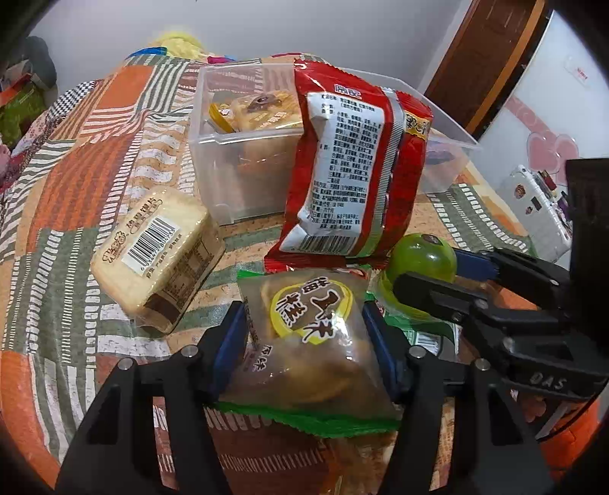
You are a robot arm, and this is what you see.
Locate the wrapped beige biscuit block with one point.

(160,258)

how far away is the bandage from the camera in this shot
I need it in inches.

No bandage in this image.

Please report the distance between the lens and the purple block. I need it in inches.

No purple block in view.

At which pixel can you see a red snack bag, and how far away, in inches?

(354,167), 4.1 in

